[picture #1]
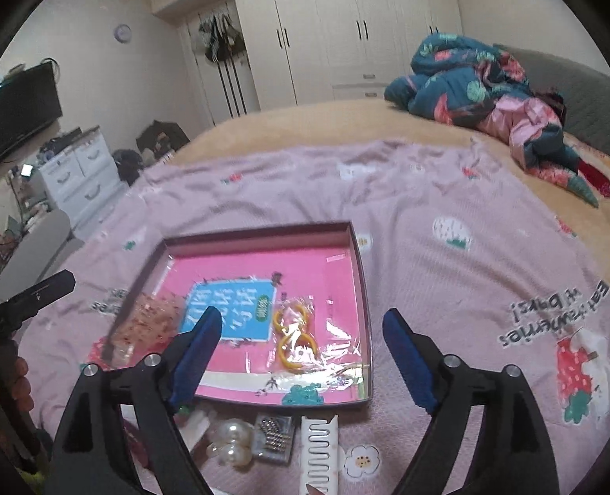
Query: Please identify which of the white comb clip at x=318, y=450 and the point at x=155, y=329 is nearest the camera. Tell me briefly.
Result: The white comb clip at x=318, y=450 is nearer.
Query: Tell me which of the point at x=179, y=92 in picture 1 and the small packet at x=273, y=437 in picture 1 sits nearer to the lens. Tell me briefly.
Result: The nearer one is the small packet at x=273, y=437 in picture 1.
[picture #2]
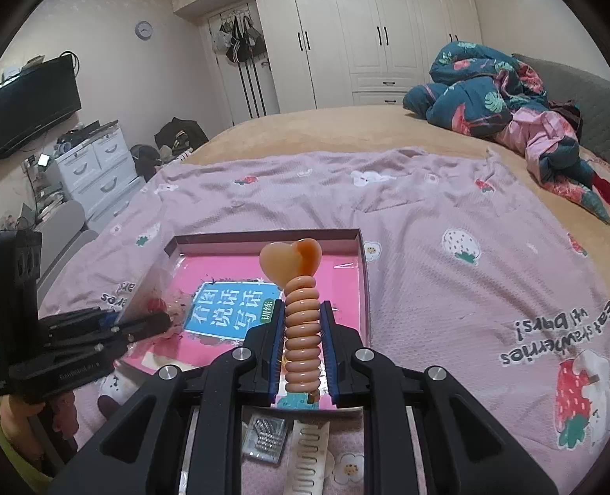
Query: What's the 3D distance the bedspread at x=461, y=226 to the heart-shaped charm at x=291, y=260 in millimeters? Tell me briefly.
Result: Roughly 317 millimeters in a straight line.
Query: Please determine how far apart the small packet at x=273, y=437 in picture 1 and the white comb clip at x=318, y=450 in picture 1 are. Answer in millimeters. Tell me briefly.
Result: Straight line: 41 millimeters.
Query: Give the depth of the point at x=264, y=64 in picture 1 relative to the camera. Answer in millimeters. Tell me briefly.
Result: Close to 1929 millimeters.
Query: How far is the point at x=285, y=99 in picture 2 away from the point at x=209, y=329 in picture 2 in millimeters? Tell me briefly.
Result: My estimate is 2598 millimeters.
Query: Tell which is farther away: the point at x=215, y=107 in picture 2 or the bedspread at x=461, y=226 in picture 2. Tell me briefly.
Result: That would be the point at x=215, y=107 in picture 2.
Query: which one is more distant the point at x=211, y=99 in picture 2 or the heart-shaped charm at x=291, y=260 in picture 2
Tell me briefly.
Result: That's the point at x=211, y=99 in picture 2.
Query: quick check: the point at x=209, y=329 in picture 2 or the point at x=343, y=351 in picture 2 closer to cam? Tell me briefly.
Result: The point at x=343, y=351 in picture 2 is in front.
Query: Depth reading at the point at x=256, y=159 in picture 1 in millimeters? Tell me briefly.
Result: The point at x=256, y=159 in picture 1 sits about 602 millimeters away.
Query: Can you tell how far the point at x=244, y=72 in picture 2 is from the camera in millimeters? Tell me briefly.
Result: I'd say 2461 millimeters.
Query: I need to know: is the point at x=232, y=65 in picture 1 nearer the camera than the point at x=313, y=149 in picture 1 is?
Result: no
